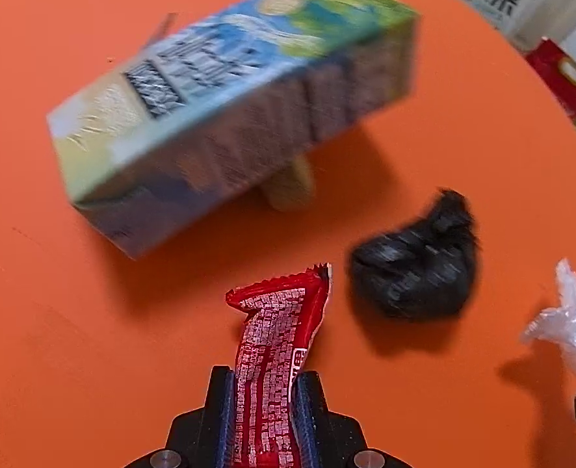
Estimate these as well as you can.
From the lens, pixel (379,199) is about 196mm away.
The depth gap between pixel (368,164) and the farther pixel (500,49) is 68mm.
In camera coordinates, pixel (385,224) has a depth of 192mm.
